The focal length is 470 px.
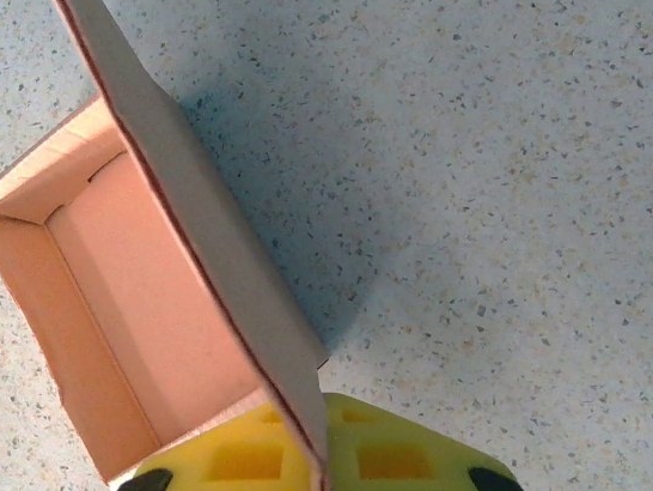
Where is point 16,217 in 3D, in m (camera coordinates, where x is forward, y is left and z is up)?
(0.232, 0.158, 0.014)

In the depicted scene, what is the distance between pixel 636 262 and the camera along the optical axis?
0.192 meters

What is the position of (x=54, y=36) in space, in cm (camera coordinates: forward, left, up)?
(25.7, 15.4, 11.8)

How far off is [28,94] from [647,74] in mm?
310

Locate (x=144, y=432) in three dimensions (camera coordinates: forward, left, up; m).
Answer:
(0.228, 0.090, -0.093)

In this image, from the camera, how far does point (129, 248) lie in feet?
0.779

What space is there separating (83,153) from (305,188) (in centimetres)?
11.0

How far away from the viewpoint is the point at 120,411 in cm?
22.4

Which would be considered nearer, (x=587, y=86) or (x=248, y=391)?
(x=587, y=86)

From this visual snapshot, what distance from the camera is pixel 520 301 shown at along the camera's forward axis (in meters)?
0.201

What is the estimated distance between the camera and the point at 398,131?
215 mm

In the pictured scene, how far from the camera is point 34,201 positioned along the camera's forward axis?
0.229 meters

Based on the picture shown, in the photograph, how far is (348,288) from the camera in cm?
21.7

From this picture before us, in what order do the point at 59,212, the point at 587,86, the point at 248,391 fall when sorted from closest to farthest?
the point at 587,86
the point at 248,391
the point at 59,212

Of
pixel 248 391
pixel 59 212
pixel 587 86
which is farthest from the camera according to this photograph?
pixel 59 212

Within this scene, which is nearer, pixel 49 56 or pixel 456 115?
pixel 456 115

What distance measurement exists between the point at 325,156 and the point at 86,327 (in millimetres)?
148

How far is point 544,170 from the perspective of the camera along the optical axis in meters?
0.201

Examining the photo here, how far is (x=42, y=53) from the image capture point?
0.259 meters

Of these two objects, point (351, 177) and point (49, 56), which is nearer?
point (351, 177)

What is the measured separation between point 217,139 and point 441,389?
0.523 feet

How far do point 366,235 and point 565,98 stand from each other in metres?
0.102

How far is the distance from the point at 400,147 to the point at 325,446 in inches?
6.54
